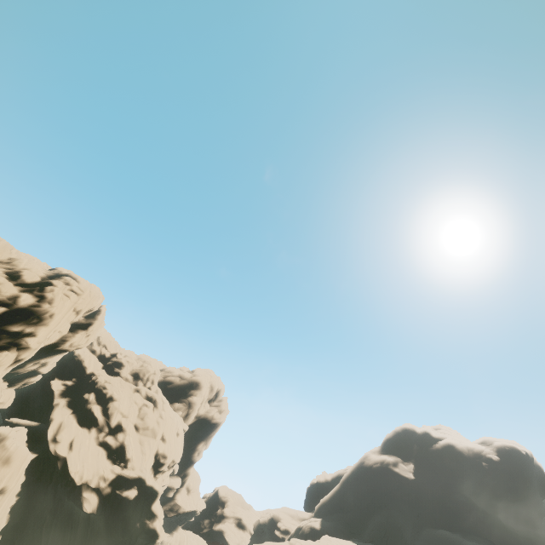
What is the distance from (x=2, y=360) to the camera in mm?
31844

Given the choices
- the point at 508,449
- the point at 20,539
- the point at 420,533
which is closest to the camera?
the point at 20,539

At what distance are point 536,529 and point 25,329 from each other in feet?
321

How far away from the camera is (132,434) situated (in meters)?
47.2

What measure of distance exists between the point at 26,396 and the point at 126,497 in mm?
27966

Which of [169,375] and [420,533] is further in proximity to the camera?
[169,375]

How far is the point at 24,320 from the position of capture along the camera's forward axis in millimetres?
33656

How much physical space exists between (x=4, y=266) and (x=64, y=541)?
36080 mm

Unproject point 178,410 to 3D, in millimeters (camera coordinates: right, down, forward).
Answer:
(-24388, 35864, 70625)

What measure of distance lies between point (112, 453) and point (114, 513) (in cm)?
826

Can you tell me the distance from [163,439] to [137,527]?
1599 cm

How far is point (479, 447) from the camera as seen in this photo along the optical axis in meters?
69.8

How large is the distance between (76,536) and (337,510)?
57.1m

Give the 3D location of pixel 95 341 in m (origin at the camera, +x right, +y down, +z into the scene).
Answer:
(-41.38, 16.05, 63.81)

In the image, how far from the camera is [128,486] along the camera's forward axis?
130ft

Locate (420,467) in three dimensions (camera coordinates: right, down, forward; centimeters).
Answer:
(3673, 4838, 6775)

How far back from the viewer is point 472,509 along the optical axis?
5772 centimetres

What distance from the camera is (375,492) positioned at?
62.8m

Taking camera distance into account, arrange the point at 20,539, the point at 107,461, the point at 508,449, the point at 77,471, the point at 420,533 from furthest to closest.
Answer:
the point at 508,449 > the point at 420,533 > the point at 107,461 > the point at 77,471 > the point at 20,539

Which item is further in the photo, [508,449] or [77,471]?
[508,449]

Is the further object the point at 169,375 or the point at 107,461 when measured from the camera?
the point at 169,375

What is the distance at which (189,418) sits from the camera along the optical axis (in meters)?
74.6

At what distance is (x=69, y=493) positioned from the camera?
36.0 m
